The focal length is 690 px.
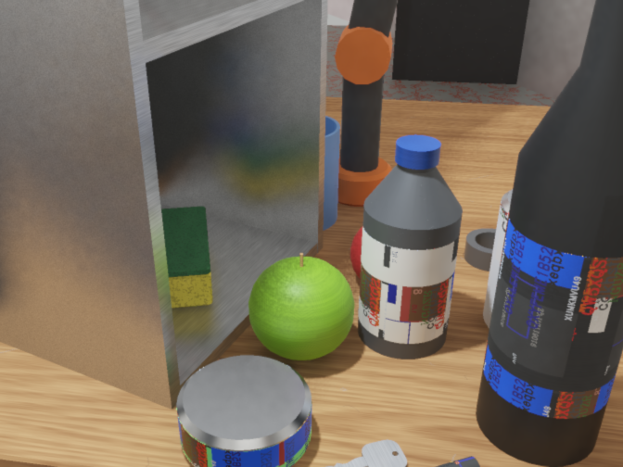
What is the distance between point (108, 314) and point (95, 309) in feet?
0.034

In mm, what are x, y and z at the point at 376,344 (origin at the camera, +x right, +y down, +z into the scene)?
(49, 83, 523)

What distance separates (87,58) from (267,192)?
299 mm

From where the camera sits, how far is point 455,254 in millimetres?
497

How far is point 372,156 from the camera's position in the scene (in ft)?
2.388

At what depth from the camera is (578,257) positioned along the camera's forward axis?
1.186ft

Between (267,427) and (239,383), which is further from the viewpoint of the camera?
(239,383)

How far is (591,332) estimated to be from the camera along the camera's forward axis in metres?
0.382

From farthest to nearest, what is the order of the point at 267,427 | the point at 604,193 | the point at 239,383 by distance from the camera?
the point at 239,383, the point at 267,427, the point at 604,193

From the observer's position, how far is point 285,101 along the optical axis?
0.597 meters

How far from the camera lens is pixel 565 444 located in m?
0.424

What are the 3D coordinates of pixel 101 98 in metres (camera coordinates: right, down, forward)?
(-0.115, -0.074, 0.373)

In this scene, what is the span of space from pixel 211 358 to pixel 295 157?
0.203 metres

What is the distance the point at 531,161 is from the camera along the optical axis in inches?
14.40

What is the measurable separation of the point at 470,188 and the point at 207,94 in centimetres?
32.2

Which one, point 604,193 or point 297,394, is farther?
point 297,394

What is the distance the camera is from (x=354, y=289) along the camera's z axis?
60.1 centimetres
